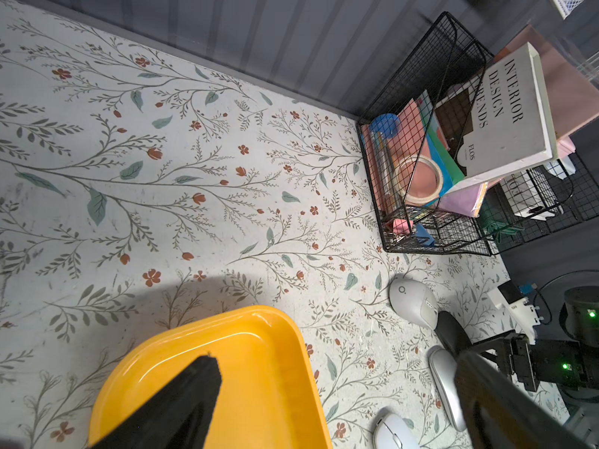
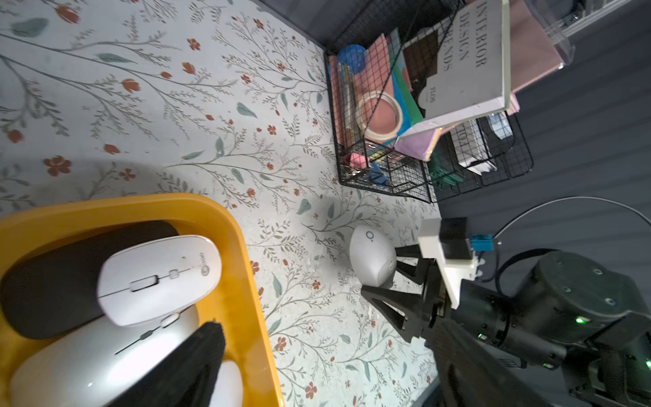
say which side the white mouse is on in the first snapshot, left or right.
right

